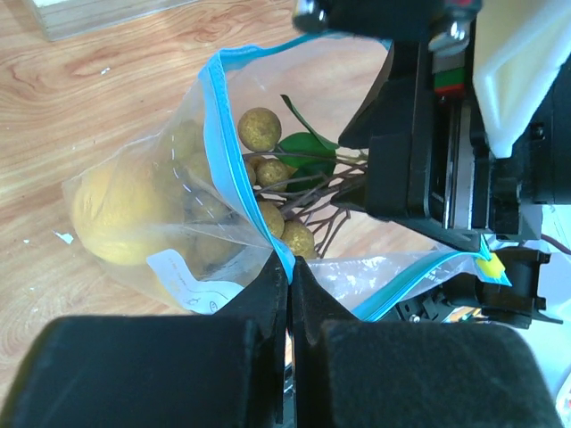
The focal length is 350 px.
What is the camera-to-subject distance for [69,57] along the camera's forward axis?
31.5 centimetres

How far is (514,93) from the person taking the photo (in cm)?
9.3

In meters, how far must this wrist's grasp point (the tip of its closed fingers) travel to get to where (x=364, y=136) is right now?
0.078

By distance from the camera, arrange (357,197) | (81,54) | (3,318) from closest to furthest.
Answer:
(357,197) → (3,318) → (81,54)

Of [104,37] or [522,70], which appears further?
[104,37]

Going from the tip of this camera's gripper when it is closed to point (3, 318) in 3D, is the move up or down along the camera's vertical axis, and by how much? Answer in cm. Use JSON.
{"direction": "down", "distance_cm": 6.4}

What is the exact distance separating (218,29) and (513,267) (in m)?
0.415

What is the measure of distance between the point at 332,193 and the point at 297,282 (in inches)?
5.26

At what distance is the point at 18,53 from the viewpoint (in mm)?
298

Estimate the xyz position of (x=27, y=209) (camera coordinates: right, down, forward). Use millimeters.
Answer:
(-224, -7, 292)

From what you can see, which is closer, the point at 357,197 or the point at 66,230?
the point at 357,197

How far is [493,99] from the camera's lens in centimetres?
9.6

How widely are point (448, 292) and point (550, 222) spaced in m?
0.321

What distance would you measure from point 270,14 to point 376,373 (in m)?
0.457

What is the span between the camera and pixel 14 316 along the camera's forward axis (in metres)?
0.282

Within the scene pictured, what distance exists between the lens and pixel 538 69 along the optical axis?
3.48 inches

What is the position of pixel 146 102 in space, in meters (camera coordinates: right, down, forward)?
(-0.142, -0.113, 0.341)

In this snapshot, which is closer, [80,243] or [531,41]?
[531,41]

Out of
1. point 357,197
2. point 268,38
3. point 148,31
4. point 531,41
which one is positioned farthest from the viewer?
point 268,38

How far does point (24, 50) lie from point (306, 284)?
1.147ft

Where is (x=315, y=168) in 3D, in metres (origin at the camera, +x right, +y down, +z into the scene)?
(0.016, -0.031, 0.226)

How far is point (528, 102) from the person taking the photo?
9.3 cm

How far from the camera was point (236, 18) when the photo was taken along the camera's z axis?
1.282 ft

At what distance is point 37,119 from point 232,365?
35.8 cm

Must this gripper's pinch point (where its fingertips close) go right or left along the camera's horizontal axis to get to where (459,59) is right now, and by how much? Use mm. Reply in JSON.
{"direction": "right", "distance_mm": 51}

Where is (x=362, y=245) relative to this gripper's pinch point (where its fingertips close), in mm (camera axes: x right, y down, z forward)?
(91, 17, 291)

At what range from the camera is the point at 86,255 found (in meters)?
0.309
